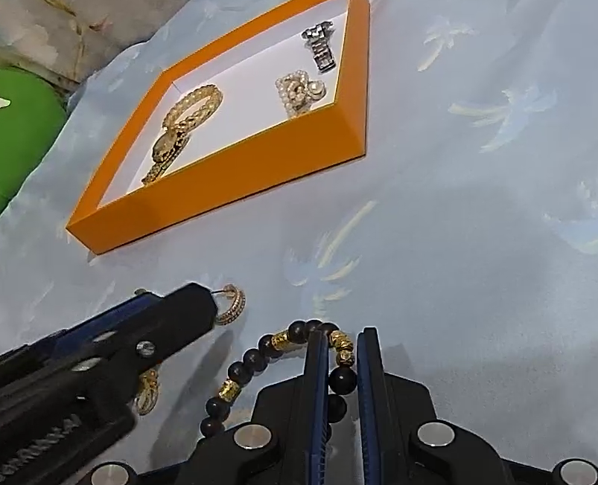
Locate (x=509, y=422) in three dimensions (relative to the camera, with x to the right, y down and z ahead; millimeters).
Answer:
(54, 48, 106)

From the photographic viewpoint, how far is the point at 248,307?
0.19 m

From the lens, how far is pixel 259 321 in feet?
0.59

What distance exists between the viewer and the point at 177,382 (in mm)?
184

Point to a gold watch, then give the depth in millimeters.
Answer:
[181, 135], 338 millimeters

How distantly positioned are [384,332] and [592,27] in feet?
0.61

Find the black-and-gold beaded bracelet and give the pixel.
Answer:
(261, 358)

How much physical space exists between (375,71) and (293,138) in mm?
88

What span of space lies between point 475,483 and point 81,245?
340 millimetres

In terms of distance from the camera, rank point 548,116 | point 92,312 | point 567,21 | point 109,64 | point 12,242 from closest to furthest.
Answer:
point 548,116
point 567,21
point 92,312
point 12,242
point 109,64

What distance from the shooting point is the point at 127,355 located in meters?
0.12

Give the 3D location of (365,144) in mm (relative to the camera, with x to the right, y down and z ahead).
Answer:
(31, -47, 215)

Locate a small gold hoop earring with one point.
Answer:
(233, 304)

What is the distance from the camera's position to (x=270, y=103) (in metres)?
0.31

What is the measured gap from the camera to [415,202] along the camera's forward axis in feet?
0.57

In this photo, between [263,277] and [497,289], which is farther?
[263,277]

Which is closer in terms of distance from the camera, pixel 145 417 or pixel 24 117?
pixel 145 417

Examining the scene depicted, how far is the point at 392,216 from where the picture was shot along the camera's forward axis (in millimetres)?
177

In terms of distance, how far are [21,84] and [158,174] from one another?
0.55 metres

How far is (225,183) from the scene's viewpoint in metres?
0.24
